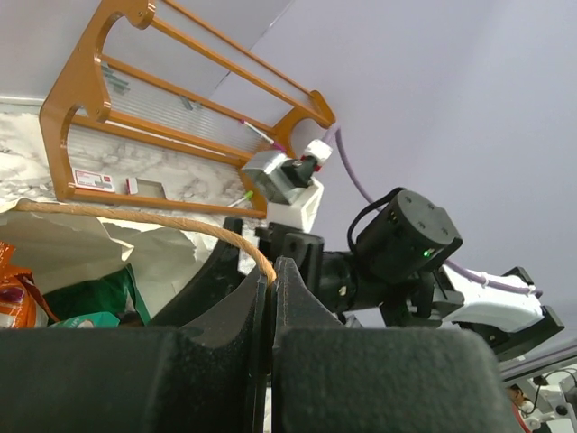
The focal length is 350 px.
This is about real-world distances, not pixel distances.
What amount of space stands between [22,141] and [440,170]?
2.622 feet

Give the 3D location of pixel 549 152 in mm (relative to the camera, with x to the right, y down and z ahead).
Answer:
(520, -138, 705)

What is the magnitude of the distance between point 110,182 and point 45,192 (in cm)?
9.9

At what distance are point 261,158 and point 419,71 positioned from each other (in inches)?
25.20

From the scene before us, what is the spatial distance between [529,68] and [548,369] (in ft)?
2.123

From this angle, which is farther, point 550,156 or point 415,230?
point 550,156

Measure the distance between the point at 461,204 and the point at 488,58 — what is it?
1.006ft

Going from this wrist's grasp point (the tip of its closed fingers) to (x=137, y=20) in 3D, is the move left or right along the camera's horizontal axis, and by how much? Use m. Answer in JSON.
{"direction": "left", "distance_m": 0.185}

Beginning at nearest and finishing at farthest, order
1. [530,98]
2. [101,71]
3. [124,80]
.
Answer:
[101,71] → [124,80] → [530,98]

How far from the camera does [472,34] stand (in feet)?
2.354

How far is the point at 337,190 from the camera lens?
0.915m

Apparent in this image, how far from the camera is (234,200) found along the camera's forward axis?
2.926 feet

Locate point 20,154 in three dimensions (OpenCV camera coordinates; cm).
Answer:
(-41.3, -10.1, 53.1)

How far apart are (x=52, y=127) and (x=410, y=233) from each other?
0.573 metres

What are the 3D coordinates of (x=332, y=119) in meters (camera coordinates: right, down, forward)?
(0.094, -0.236, 0.821)

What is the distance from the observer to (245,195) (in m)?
0.914

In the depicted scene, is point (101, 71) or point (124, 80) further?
point (124, 80)

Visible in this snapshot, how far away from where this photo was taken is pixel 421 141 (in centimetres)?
80.3

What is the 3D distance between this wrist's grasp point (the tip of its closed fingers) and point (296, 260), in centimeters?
7.8

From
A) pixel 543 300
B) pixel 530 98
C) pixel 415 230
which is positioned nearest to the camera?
pixel 415 230

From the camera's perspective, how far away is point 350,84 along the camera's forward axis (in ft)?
2.764

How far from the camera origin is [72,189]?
0.524 meters

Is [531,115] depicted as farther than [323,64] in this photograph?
No

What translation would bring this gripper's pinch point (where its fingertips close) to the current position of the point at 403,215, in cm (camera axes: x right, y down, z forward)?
(9.1, -2.3, 11.6)

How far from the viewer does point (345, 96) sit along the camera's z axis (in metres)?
0.852

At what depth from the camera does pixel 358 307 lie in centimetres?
31.6

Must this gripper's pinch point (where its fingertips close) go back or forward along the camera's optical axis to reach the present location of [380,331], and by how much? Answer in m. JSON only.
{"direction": "back", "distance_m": 0.116}
